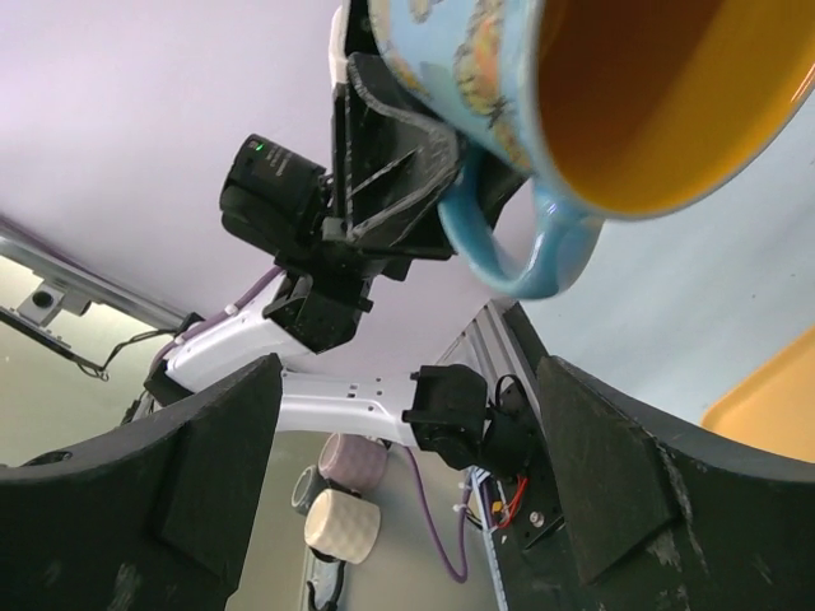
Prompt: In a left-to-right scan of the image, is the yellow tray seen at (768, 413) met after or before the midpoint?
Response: after

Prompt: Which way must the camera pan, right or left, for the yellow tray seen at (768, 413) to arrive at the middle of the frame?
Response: right

